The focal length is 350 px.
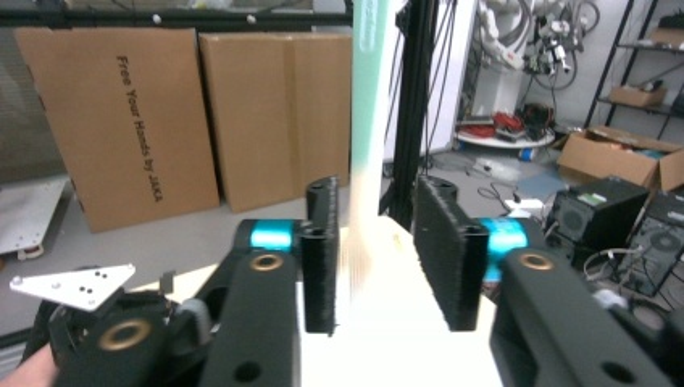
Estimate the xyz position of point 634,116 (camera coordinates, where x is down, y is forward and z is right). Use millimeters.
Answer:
(-552, 2521, 2125)

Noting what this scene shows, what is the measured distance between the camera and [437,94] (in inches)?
89.71

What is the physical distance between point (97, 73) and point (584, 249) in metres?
2.155

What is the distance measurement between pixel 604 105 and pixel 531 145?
0.645 meters

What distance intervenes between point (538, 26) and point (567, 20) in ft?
0.758

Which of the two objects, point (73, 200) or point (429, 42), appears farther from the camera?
point (73, 200)

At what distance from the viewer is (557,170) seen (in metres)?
2.504

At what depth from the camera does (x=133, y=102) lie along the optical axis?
5.148 ft

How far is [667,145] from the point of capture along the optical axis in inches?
83.69

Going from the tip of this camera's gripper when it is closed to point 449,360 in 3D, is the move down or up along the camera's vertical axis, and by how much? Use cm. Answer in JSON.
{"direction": "down", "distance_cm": 20.2}

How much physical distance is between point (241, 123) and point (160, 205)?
2.043 ft

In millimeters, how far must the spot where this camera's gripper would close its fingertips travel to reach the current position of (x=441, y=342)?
413

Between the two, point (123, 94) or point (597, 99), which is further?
point (597, 99)

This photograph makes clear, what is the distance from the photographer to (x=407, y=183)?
142.5cm

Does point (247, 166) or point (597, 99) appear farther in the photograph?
point (597, 99)

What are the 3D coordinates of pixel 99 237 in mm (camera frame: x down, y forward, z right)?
(222, 1720, -1197)

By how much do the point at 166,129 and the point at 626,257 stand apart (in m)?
2.090

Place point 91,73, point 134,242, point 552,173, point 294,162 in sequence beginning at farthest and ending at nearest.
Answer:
point 552,173 → point 294,162 → point 134,242 → point 91,73

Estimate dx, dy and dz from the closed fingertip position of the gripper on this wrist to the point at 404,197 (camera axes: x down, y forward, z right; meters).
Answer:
(0.012, 1.315, 0.245)

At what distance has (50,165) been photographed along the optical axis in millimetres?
2169

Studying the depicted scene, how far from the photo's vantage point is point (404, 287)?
54.7 cm

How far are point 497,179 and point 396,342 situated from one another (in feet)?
7.055

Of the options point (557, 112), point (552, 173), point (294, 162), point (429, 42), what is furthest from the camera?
point (557, 112)

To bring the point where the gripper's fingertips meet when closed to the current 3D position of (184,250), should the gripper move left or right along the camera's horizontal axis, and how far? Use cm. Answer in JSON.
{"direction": "left", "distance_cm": 74.7}

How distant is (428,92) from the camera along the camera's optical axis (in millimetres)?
1292

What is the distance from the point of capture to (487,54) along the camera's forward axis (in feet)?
8.068

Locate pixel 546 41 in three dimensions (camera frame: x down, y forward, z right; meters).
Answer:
(-1.078, 2.467, 1.450)
